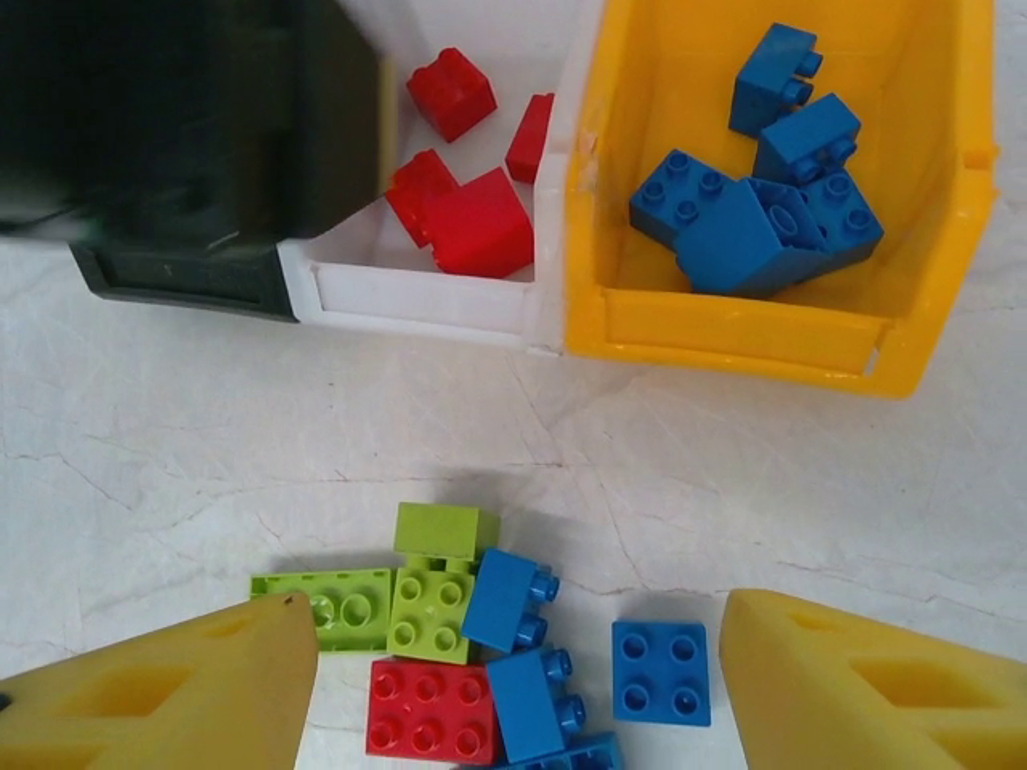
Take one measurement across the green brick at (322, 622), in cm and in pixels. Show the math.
True size ≈ 3.0 cm
Edge pixels: (322, 573), (322, 650)
Size in the image = 650 - 573 = 77 px
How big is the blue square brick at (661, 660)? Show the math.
True size ≈ 3.1 cm
Edge pixels: (661, 623), (661, 722)
Size in the image = 722 - 623 = 99 px
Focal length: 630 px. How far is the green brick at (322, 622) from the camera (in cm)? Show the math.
Distance = focal length × true size / size in the image = 630 × 3.0 / 77 = 24.5 cm
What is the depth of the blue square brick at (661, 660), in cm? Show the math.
Distance = focal length × true size / size in the image = 630 × 3.1 / 99 = 19.7 cm
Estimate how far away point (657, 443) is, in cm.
25.2
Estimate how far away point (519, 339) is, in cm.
24.4
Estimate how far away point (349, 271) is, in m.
0.257
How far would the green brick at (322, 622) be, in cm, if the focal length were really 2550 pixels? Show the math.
Distance = focal length × true size / size in the image = 2550 × 3.0 / 77 = 99.4 cm
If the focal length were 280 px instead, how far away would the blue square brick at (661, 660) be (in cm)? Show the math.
Distance = focal length × true size / size in the image = 280 × 3.1 / 99 = 8.8 cm
